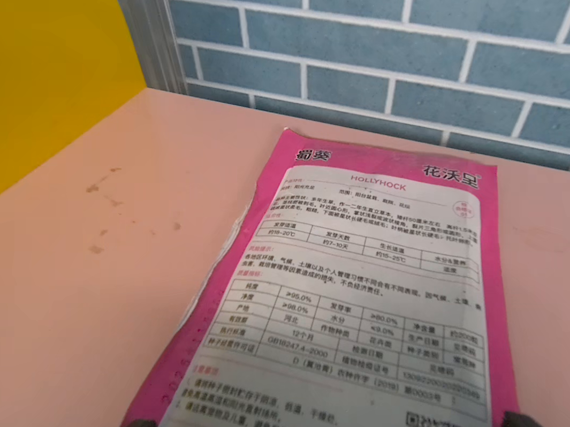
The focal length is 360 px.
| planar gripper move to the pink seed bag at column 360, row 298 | 1 cm to the right, then 0 cm up |
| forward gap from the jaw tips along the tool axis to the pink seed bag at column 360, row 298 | 4 cm |
